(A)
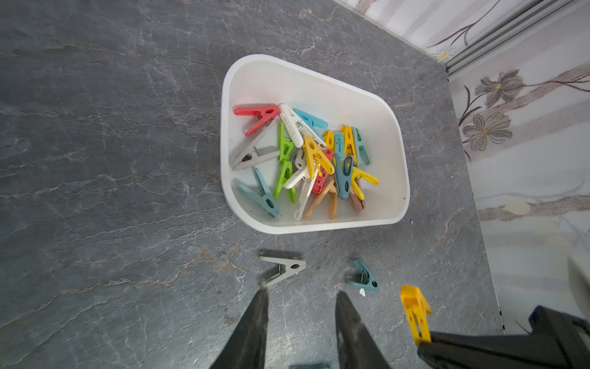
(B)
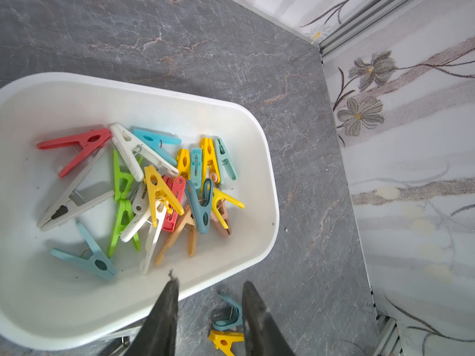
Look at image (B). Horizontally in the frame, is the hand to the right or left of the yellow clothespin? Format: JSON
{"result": "right"}

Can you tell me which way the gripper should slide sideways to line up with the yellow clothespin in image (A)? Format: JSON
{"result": "right"}

